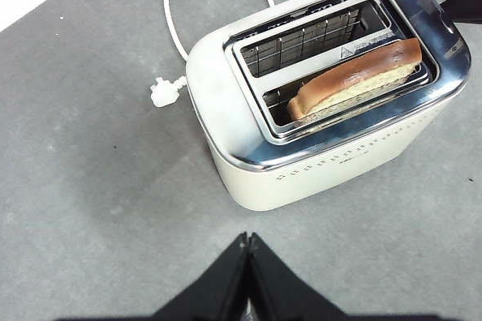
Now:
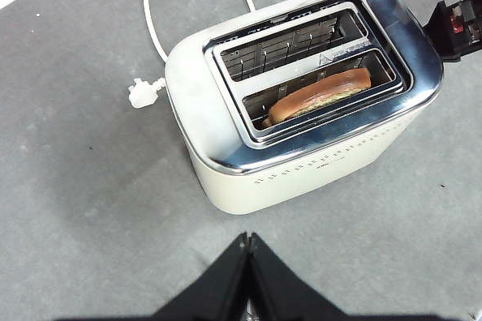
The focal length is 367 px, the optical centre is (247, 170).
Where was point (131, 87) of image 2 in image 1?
[152, 87]
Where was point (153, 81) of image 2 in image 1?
[174, 80]
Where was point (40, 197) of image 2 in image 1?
[67, 195]
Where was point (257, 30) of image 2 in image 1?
[277, 25]
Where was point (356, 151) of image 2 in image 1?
[380, 145]
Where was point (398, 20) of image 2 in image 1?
[422, 9]
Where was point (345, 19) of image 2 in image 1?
[367, 10]
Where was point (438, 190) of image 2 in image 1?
[466, 184]
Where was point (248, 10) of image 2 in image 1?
[267, 6]
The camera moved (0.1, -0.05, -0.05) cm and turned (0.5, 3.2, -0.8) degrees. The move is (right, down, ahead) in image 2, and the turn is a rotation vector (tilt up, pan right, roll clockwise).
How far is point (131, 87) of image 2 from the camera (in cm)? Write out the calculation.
Same point in image 1: (152, 87)
Lens distortion: small
Corrected for the turn = (152, 87) rotated by (-0.5, -3.2, 0.8) degrees = (131, 88)
Parallax in y = 88 - 87 = 1 px, too small to triangulate
Depth ≈ 51.7 cm
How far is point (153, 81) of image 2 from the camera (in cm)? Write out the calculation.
Same point in image 1: (174, 80)
Lens distortion: small
Corrected for the turn = (174, 80) rotated by (-0.5, -3.2, 0.8) degrees = (154, 81)
Parallax in x = 154 - 153 = 1 px, too small to triangulate
Depth ≈ 54.5 cm
